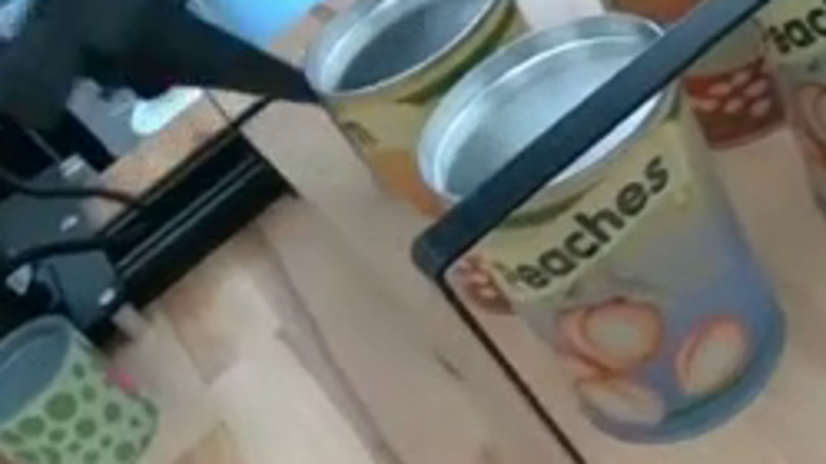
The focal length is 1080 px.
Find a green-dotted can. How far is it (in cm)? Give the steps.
Pixel: (48, 402)
Opposite edges: (12, 460), (106, 361)
Size in the image = sqrt((106 - 12)^2 + (460 - 361)^2) = 137 px
Actual size: about 5.8 cm
Depth = focal length * actual size / size in the image = 1080 * 5.8 / 137 = 45.7 cm
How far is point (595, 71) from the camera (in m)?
0.28
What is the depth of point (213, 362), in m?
0.52
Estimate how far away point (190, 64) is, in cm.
36.1
